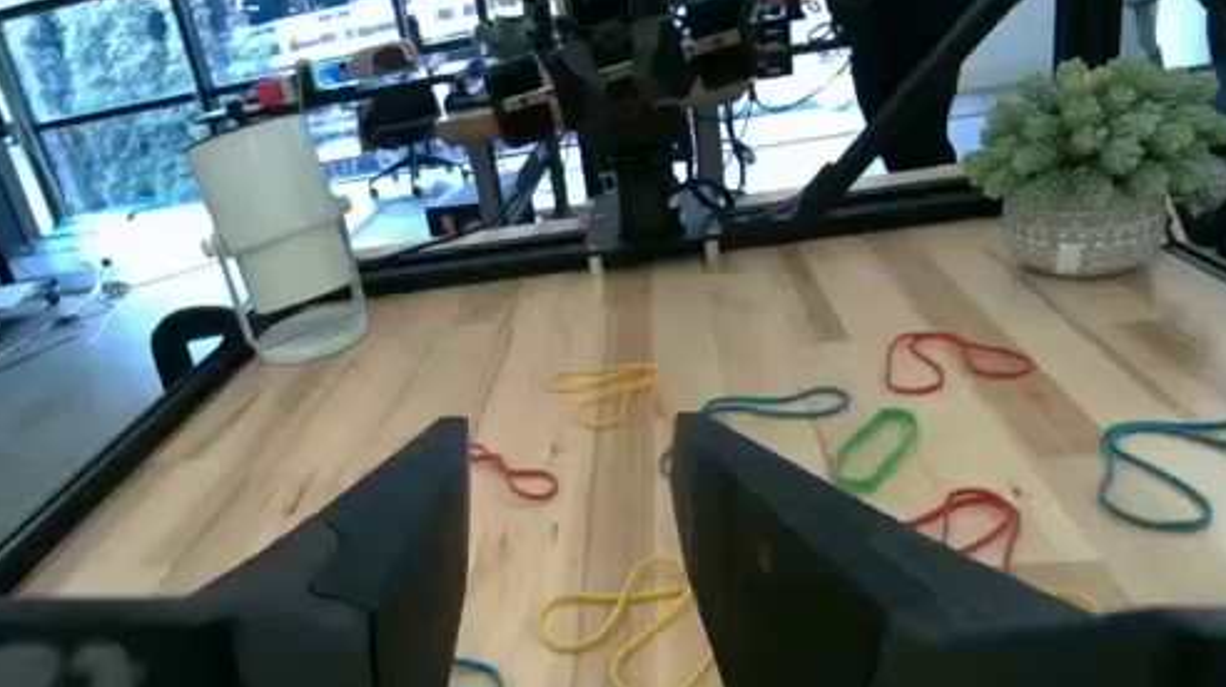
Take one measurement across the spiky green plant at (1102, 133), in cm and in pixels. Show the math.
Real span ≈ 9.1 cm
Edge pixels: (1101, 208), (1103, 69)
Span in pixels = √((1103 − 1101)² + (208 − 69)²) = 139 px
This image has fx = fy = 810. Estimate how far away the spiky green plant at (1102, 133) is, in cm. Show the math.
Depth = focal length × real span / span in pixels = 810 × 9.1 / 139 = 53.0 cm
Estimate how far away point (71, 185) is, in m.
4.63
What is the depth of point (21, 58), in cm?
441.6
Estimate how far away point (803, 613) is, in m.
0.07
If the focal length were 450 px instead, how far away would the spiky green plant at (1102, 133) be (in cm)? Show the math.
Depth = focal length × real span / span in pixels = 450 × 9.1 / 139 = 29.5 cm
